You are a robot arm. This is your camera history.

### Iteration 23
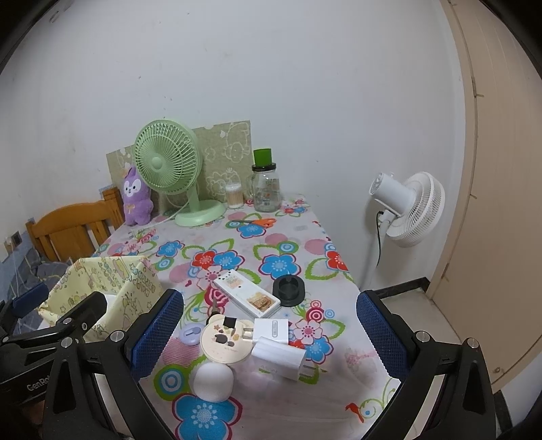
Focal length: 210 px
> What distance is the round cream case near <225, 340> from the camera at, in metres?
0.252 meters

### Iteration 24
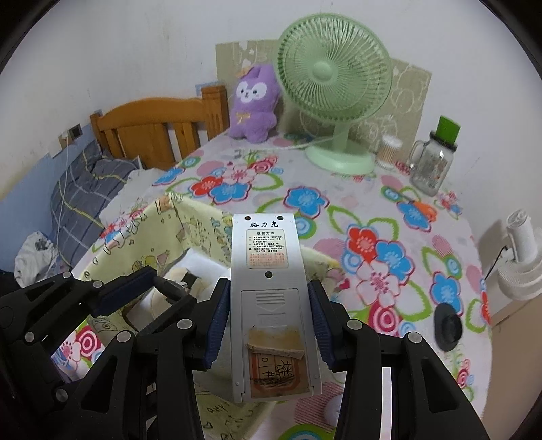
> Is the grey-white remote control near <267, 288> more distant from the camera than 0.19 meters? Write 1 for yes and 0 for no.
0
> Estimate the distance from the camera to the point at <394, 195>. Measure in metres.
0.378 meters
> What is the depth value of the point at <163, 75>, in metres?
0.534 meters
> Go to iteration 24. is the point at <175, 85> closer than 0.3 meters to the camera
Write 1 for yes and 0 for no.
0
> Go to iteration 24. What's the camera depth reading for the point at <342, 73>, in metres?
0.244 meters
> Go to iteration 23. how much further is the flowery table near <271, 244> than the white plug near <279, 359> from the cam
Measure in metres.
0.286 meters
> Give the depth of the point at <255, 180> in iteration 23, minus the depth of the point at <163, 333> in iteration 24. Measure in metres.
0.537 meters
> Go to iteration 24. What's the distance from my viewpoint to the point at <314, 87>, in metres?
0.286 meters
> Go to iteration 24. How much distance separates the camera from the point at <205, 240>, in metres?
0.230 meters
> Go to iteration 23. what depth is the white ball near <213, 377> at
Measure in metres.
0.196 meters
